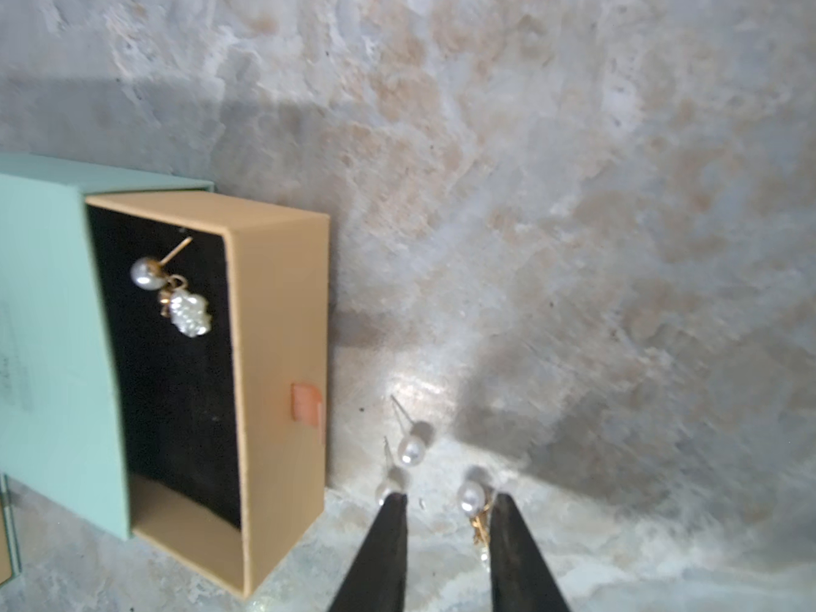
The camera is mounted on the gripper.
<question>With respect to the TCP, which is closer, the mint-green drawer-style jewelry box located at x=18, y=308 or the gold post located at x=471, y=498?</question>
<answer>the gold post</answer>
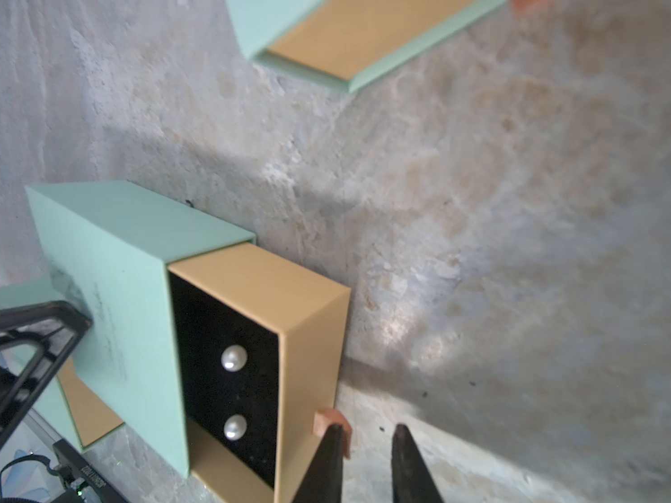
<question>With respect to the TCP, which is closer, the part-open drawer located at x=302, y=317 or the jewelry box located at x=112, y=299?</question>
<answer>the part-open drawer</answer>
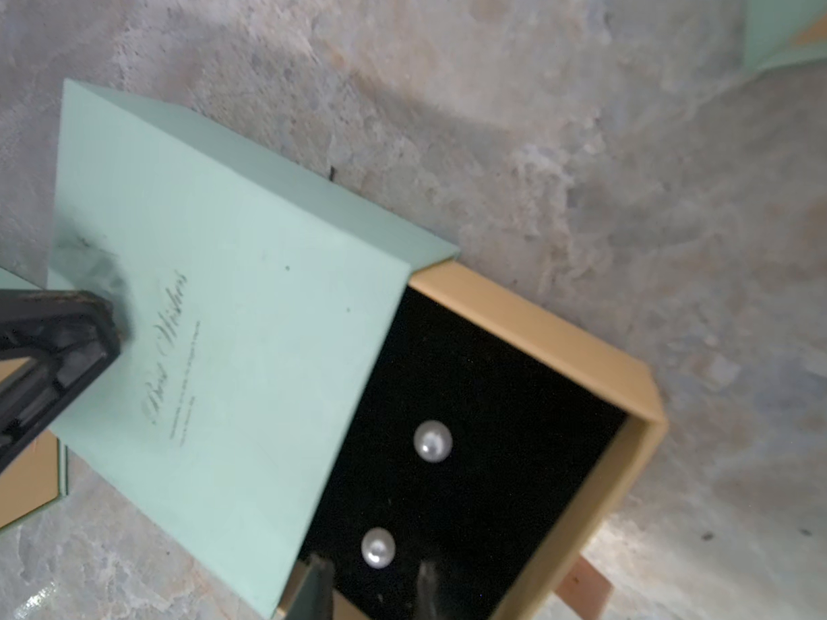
<question>With respect to the TCP, which is closer, the tan cardboard drawer located at x=565, y=527 or the mint-green cardboard sleeve located at x=237, y=319?</question>
<answer>the tan cardboard drawer</answer>
